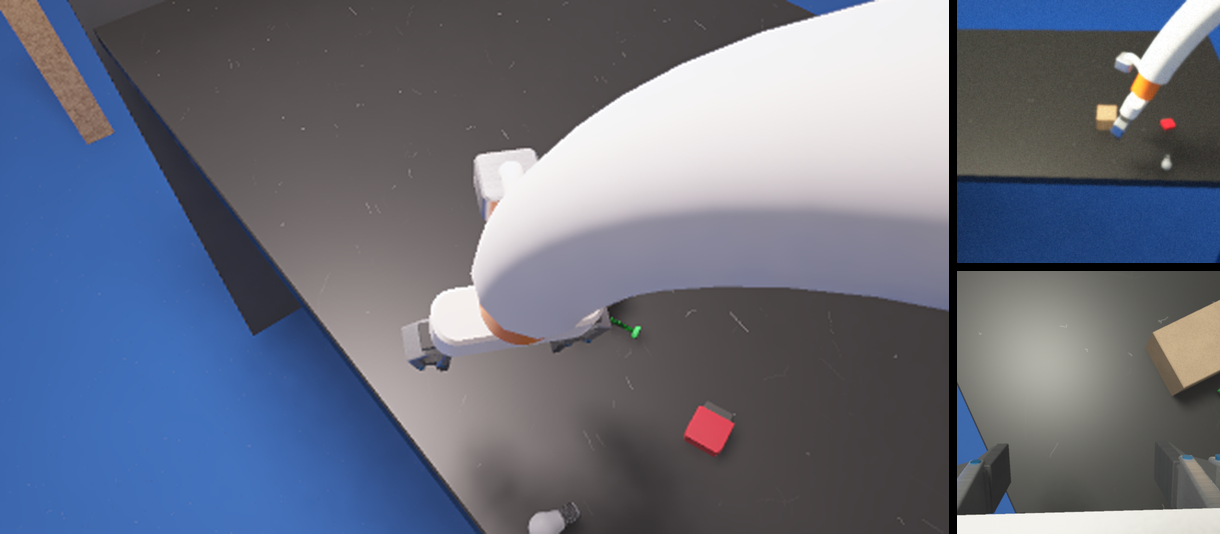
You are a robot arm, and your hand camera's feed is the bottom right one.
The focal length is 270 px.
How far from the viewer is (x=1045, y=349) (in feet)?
0.844

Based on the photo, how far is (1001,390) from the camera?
253 millimetres

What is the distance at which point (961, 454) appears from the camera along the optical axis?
106.4 centimetres

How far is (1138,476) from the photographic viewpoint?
0.774 ft

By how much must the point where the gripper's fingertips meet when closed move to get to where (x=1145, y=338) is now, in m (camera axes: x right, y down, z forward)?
(0.058, -0.095, 0.105)

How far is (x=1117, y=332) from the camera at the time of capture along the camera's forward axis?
257 mm

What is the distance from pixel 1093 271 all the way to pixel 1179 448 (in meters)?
0.191

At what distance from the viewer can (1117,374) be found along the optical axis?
0.251m

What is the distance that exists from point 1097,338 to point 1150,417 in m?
0.090

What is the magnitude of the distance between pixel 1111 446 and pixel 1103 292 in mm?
151

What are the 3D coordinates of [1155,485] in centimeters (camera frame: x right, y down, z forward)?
(5.9, 7.2, 23.4)

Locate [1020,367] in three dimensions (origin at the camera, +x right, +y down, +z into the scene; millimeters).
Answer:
(-65, -34, 255)

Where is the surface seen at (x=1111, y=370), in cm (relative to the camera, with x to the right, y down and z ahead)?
(2.1, -3.0, 25.2)

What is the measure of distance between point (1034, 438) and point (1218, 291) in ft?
0.742

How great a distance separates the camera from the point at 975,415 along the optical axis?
250mm

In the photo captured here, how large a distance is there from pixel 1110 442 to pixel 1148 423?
3.8 centimetres

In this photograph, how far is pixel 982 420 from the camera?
24.9 cm

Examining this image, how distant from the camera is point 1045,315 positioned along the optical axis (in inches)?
10.34

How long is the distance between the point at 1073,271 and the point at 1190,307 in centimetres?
12.1
